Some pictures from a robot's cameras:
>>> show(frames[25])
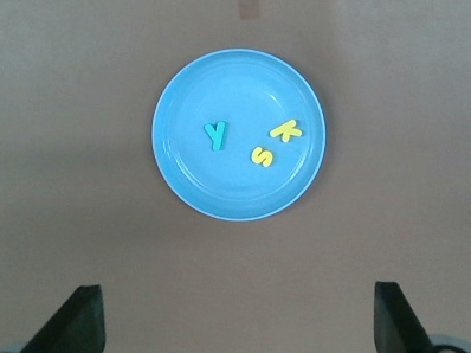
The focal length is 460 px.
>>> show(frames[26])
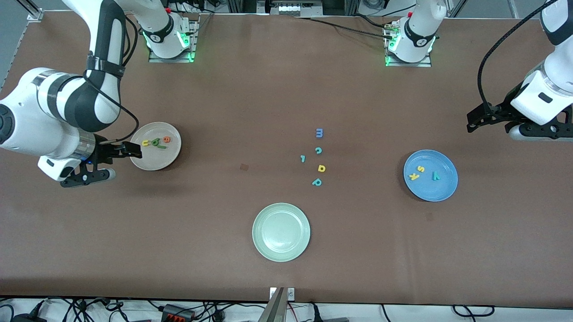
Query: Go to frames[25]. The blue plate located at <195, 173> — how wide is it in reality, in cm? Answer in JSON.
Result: {"value_cm": 19.7}
